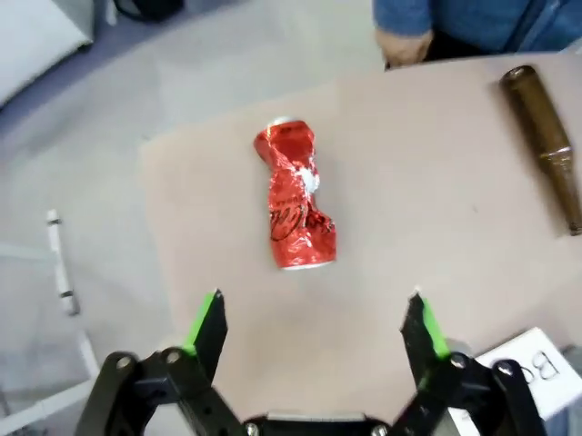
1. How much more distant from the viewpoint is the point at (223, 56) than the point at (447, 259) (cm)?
It's 104.3 cm deeper.
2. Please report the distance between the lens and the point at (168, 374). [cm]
I'd say 9.0 cm.
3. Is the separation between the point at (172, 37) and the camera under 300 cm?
Yes
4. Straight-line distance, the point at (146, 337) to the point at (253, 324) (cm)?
~109.4 cm
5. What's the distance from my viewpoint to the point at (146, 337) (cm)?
Looks like 117.4 cm.
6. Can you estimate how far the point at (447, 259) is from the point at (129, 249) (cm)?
Best guess: 125.3 cm.
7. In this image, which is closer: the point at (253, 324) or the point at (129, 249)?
It looks like the point at (253, 324) is nearer.
